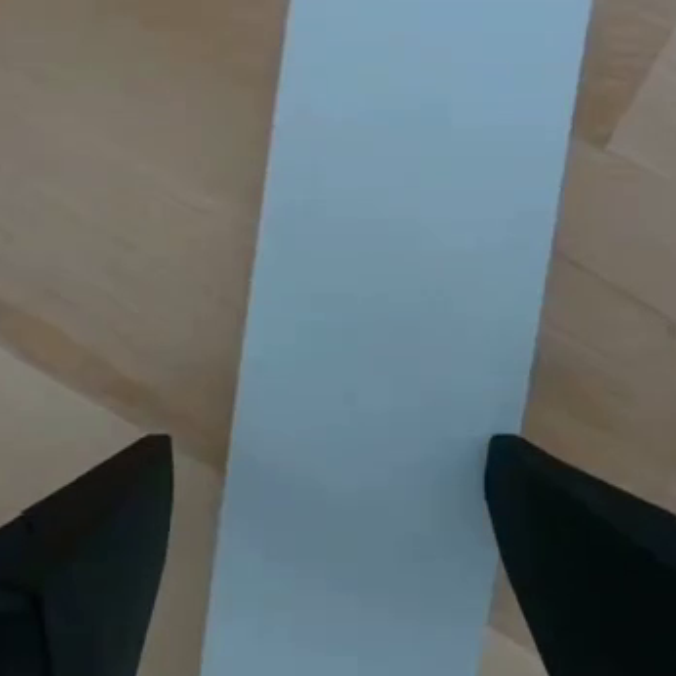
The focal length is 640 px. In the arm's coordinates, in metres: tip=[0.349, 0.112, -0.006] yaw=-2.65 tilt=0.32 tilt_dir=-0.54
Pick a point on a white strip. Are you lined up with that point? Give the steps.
White strip: at (426, 96)
Spot straight below the gripper: (330, 460)
Gap right in the image ≈ 0.014 m
Gap up in the image ≈ 0.060 m
Image right, in the arm's axes = (cos(yaw), sin(yaw)) = (cos(-2.65), sin(-2.65)) = (-0.882, -0.472)
Image up, in the arm's axes = (-sin(yaw), cos(yaw)) = (0.472, -0.882)
Move = gap right × image right + gap up × image up = 0.014 × (-0.882, -0.472) + 0.060 × (0.472, -0.882) = (0.016, -0.060) m
Target = tip + move = (0.349, 0.112) + (0.016, -0.060) = (0.365, 0.052) m
Distance to move = √(0.016² + (-0.060)²) = 0.062 m
Lined up (within 0.02 m)? 0.062 ≥ 0.02, so no
